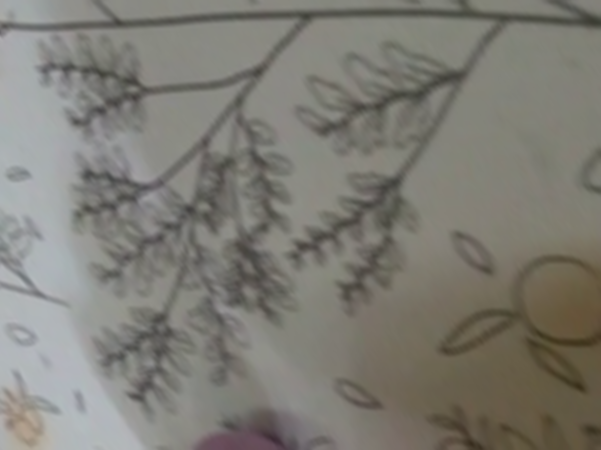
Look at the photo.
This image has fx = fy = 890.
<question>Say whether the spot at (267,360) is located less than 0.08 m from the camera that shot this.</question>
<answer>No.</answer>
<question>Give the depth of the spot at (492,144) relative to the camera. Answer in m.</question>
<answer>Approx. 0.083 m.</answer>
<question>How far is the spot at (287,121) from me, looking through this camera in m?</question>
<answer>Approx. 0.095 m.</answer>
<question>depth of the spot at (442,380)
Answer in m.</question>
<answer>Approx. 0.094 m.</answer>
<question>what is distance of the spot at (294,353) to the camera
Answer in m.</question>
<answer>Approx. 0.105 m.</answer>
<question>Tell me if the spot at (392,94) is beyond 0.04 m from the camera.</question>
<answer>Yes.</answer>
